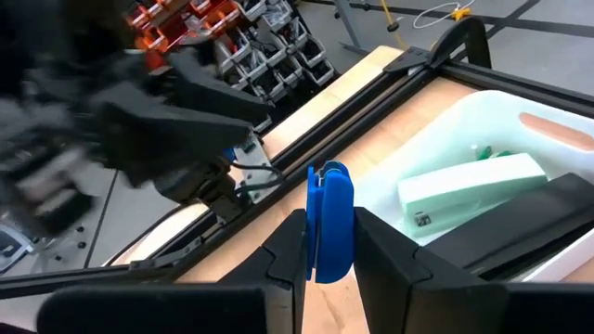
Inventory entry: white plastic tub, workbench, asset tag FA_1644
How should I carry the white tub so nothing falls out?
Hold it level with both hands so the loose things inside don't slide or tip out.
Are the camera and the small blue stapler remover at (x=329, y=223) separated by more than 200 millimeters?
No
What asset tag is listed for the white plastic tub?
The white plastic tub's asset tag is FA_1644.
Estimate the true distance between the point at (x=354, y=49) and the point at (x=93, y=78). (in millimeters) Answer in a sentence.
I'd say 2479 millimeters.
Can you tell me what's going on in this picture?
A black gripper holds a small blue object over a wooden table, beside a white tub with pale green and black items in it, while a dark robotic arm and racks of small bins appear behind.
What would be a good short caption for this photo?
Robot gripper at a workbench
What's the straight distance from the pale green stapler at (x=470, y=186) over to the small blue stapler remover at (x=329, y=223)? (in millimeters) Tell me briefly.
roughly 202 millimeters
